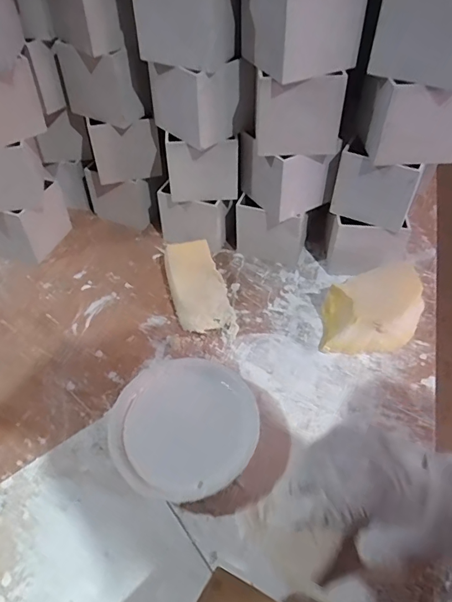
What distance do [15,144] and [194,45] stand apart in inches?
12.16

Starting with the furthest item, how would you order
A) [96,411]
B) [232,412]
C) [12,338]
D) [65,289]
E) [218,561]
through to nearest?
1. [65,289]
2. [12,338]
3. [96,411]
4. [232,412]
5. [218,561]

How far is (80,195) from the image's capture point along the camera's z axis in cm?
87.9

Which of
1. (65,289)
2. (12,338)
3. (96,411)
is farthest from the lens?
(65,289)

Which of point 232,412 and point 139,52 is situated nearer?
point 232,412

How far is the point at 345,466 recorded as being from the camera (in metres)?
0.334

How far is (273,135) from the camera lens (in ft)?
1.965

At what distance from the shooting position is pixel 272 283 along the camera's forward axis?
0.741 meters

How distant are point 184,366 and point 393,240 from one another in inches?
14.87

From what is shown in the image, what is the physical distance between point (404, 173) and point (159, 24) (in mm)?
380

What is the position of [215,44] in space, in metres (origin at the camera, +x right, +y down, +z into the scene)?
(-0.013, -0.336, 0.557)

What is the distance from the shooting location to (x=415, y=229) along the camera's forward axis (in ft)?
2.694

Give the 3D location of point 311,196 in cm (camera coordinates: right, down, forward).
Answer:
(13.4, -16.5, 68.1)

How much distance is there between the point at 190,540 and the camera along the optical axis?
49.0 centimetres

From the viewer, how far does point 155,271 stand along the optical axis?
0.769 meters

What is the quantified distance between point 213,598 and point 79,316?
0.462 m

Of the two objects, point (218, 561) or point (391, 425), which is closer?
point (218, 561)

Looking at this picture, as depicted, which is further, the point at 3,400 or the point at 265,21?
the point at 3,400

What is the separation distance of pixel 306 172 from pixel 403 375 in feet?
1.075

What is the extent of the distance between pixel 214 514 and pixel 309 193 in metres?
0.468

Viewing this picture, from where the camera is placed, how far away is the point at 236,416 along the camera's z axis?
1.746 feet

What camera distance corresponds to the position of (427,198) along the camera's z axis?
0.860 meters

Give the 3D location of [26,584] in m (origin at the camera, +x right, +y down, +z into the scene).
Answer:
(-0.205, 0.291, 0.464)
